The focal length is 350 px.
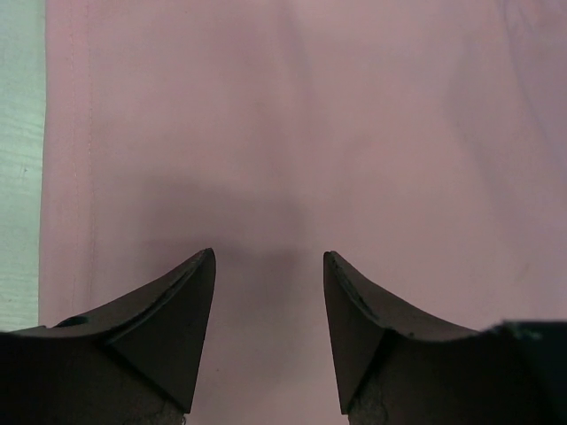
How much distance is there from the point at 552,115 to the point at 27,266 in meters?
0.340

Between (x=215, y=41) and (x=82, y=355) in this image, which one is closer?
(x=82, y=355)

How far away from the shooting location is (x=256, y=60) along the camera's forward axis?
0.178 metres

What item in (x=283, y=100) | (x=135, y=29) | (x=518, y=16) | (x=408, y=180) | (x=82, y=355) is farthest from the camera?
(x=518, y=16)

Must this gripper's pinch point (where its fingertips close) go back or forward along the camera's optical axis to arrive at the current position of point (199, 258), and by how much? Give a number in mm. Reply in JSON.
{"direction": "back", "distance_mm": 22}

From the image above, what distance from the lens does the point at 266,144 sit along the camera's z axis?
182 millimetres

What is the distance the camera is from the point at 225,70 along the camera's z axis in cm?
17.4

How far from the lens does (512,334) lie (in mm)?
32

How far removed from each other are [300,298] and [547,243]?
20.1 centimetres

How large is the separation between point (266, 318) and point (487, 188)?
0.565 feet

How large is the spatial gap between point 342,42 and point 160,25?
0.096 meters

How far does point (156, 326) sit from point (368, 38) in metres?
0.191

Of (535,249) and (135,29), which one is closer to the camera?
(135,29)

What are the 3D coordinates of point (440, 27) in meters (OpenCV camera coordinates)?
(0.099, -0.117, 0.214)

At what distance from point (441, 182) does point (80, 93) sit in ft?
0.677

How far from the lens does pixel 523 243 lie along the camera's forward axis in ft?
0.818

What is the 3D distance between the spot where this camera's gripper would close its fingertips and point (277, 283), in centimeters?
4.4

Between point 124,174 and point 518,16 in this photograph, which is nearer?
point 124,174

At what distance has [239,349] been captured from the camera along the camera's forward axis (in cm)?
18.3

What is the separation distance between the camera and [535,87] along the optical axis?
245 millimetres

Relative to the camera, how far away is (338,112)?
0.639ft

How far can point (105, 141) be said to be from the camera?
6.19 inches

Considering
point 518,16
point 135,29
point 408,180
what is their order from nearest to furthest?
point 135,29, point 408,180, point 518,16

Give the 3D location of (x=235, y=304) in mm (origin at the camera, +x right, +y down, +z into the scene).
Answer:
(-24, 46, 181)

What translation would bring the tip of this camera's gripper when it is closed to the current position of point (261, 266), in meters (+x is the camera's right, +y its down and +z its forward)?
(-0.006, 0.009, 0.035)

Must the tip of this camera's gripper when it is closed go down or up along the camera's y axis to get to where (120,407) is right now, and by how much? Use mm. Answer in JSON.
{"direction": "down", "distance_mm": 20}

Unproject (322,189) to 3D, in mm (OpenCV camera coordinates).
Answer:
(22, -15, 194)
